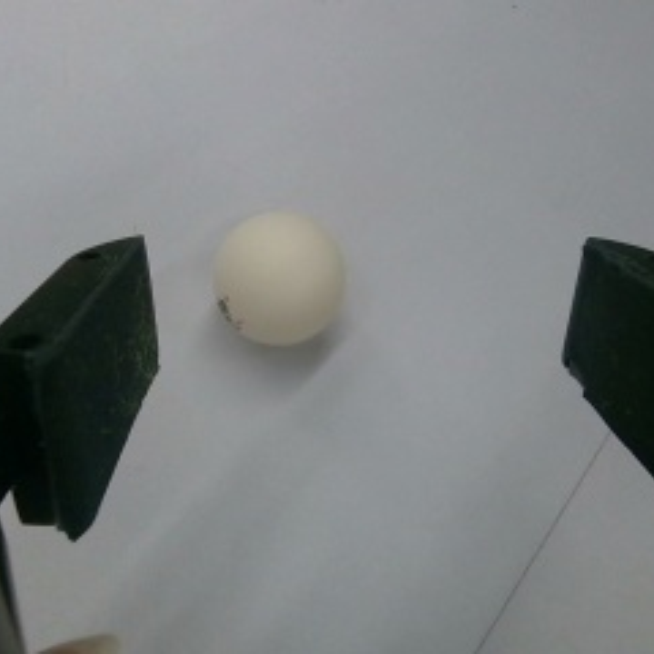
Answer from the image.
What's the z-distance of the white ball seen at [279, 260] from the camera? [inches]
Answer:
Estimated at 6.4 inches.
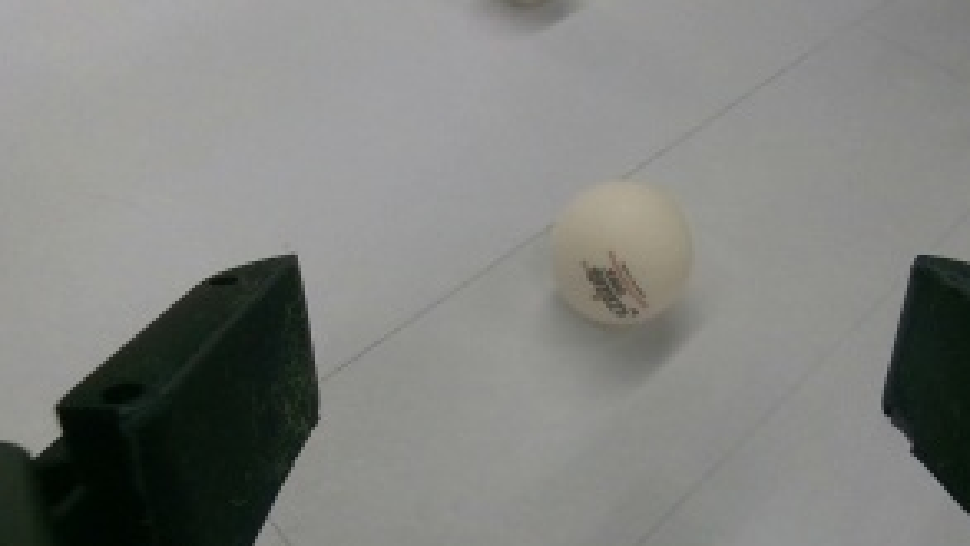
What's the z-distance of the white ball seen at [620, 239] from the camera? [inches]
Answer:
Estimated at 7.3 inches.
